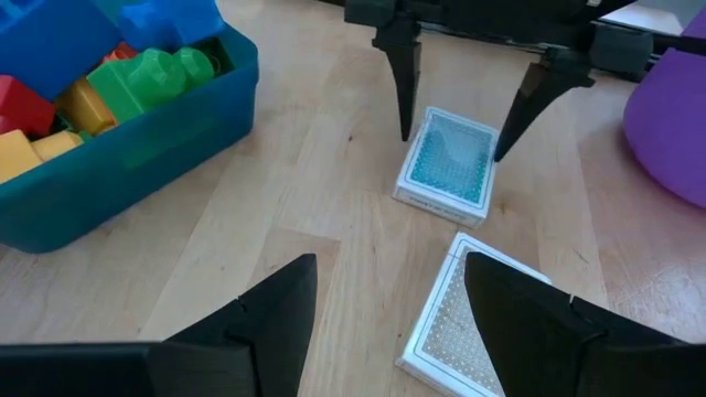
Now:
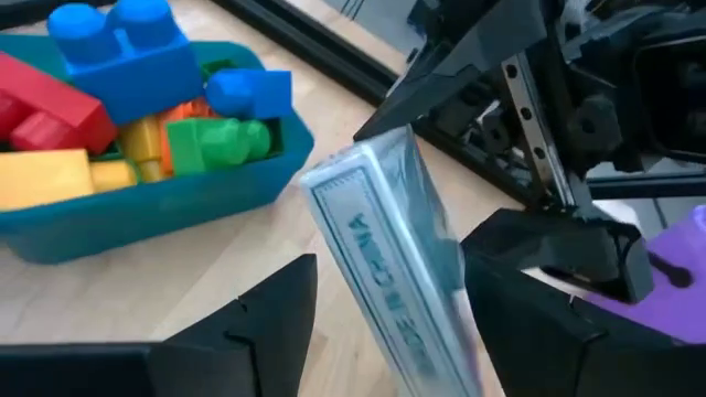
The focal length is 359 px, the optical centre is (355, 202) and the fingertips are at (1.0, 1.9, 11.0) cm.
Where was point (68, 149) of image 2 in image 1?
[5, 135]
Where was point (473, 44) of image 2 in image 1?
out of view
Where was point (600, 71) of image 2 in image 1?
out of view
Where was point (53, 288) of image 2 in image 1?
[66, 268]
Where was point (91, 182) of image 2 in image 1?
[37, 158]
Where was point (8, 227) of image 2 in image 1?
out of view
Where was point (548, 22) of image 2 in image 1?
out of view
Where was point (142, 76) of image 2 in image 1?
[43, 36]
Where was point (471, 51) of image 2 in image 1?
out of view
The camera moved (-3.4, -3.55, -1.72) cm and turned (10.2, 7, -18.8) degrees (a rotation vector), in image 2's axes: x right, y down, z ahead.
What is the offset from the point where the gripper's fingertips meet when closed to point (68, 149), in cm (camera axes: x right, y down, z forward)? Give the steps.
Same point in image 1: (5, 135)
Lens distortion: small
Corrected for the turn = (5, 135) rotated by (-10.2, -7, 18.8) degrees = (-35, 69)
Shift in x = -35 - 68 = -103 px
Pixels from centre = -35 - 355 = -390 px
Depth = (focal length * move right - pixels from centre * move ahead) / shift = (359 * (-3.4) - (-390) * (-1.72)) / (-103) = (-1220.6 - 670.8) / (-103) = -1891.4 / (-103) = 18.4 cm
Right of the camera ~ -15.0 cm
Down from the camera ~ -2.7 cm
Offset = (right, down, depth) - fingertips = (-15.0, -2.7, 18.4) - (1.0, 1.9, 11.0) = (-16.0, -4.6, 7.4) cm
Between the fingers? no
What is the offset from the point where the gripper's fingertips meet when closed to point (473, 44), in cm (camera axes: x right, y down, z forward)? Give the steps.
Same point in image 1: out of view, so can't triangulate
Depth by eye ~ 13.3 cm
Right of the camera = (x - centre x) * depth / focal length = (473 - 355) * 13.3 / 359 = 4.4 cm
Down from the camera = (y - centre y) * depth / focal length = (44 - 202) * 13.3 / 359 = -5.9 cm
Offset = (right, down, depth) - fingertips = (4.4, -5.9, 13.3) - (1.0, 1.9, 11.0) = (3.4, -7.8, 2.3) cm
Between the fingers? no
